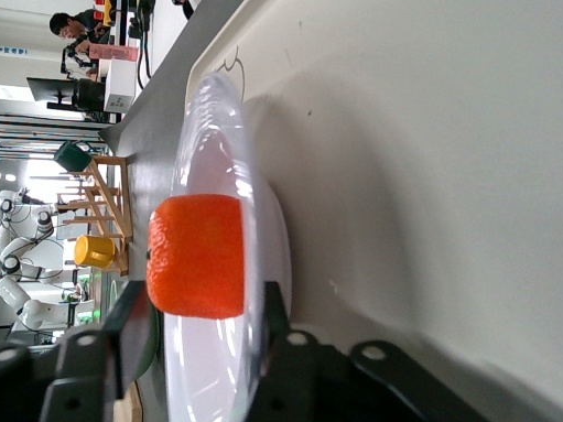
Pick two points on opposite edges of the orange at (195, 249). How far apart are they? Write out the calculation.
Physical size ≈ 5.6 cm
Opposite edges: (195, 195), (195, 316)
Apparent size = 316 − 195 = 121 px
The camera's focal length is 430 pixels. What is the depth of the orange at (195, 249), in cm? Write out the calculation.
Distance = focal length × physical size ÷ apparent size = 430 × 5.6 ÷ 121 = 19.9 cm
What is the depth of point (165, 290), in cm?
19.1
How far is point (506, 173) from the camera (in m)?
0.11
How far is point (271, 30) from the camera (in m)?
0.25
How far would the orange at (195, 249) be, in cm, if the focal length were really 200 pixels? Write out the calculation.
Distance = focal length × physical size ÷ apparent size = 200 × 5.6 ÷ 121 = 9.3 cm
